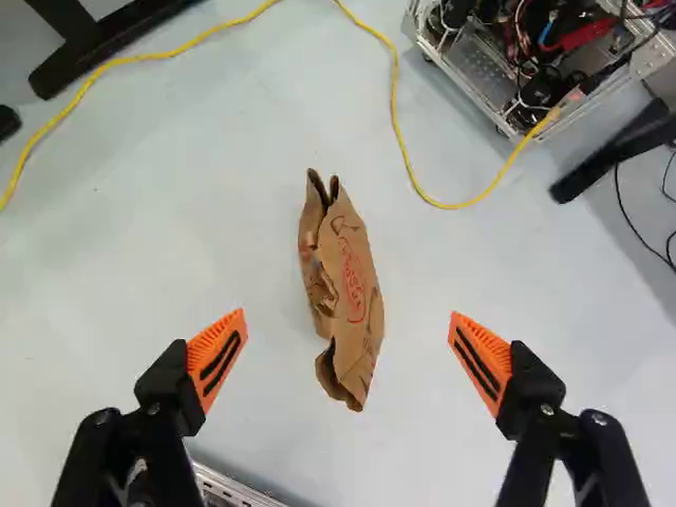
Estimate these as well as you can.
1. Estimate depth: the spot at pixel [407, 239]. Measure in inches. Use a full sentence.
The distance between the lens and the spot at pixel [407, 239] is 28.6in.
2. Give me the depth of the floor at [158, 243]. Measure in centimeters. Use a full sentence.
The floor at [158, 243] sits 66.7cm from the camera.
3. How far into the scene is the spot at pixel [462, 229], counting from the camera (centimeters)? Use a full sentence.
The spot at pixel [462, 229] appears at a camera distance of 74.3cm.
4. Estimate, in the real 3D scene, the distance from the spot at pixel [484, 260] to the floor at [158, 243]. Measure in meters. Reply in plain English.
Straight-line distance, the spot at pixel [484, 260] to the floor at [158, 243]: 0.909m.
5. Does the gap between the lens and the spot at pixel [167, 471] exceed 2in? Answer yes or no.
yes
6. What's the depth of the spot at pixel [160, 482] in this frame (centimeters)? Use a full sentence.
In camera coordinates, the spot at pixel [160, 482] has a depth of 7.9cm.
